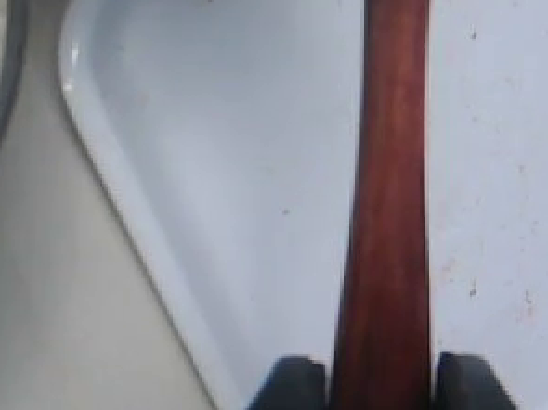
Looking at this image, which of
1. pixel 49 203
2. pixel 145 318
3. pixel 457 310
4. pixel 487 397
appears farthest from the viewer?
pixel 457 310

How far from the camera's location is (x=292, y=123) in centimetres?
25.0

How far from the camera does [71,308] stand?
0.769 ft

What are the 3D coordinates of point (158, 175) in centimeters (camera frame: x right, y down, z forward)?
(-2.8, -0.7, 23.3)

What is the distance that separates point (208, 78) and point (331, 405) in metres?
0.14

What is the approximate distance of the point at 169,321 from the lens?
25.1cm

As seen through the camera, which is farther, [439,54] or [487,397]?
[439,54]

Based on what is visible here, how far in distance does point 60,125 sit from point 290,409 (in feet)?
0.44

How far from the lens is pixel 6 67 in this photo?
14.4 centimetres

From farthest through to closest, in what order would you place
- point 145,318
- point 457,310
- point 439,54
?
point 457,310 → point 439,54 → point 145,318

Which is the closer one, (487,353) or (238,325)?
(238,325)

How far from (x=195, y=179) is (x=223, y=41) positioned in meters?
0.04

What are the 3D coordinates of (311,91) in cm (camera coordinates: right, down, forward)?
(1.0, -3.1, 25.0)

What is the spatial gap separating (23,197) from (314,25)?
0.09 meters

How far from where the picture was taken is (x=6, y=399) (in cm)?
23.3

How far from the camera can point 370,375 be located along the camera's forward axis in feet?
0.35

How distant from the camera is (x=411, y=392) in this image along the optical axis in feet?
0.36

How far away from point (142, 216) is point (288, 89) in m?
0.05

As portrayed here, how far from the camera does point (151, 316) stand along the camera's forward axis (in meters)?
0.25

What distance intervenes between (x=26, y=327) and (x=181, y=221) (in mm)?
44

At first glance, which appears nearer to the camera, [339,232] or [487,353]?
[339,232]

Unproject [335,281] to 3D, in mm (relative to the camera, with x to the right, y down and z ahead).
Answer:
(18, 23, 276)

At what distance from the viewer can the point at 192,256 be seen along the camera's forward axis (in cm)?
24.5
